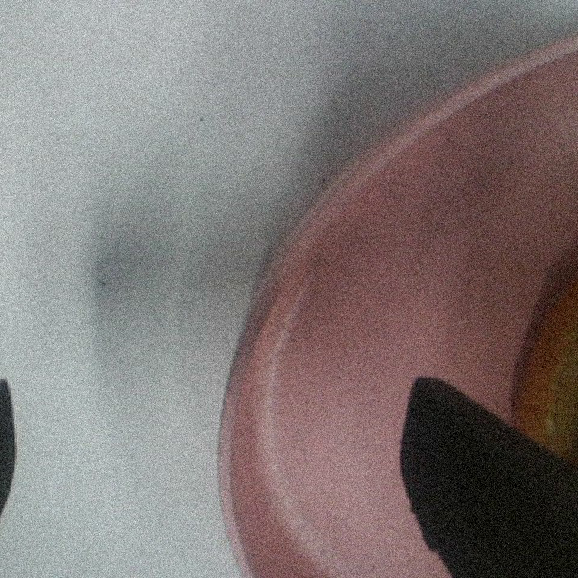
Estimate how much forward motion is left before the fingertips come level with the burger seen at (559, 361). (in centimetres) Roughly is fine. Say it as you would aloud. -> three centimetres
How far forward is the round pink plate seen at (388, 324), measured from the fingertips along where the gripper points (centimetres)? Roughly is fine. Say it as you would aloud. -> five centimetres
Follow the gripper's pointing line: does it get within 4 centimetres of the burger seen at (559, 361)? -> no
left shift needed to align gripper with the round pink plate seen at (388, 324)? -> no
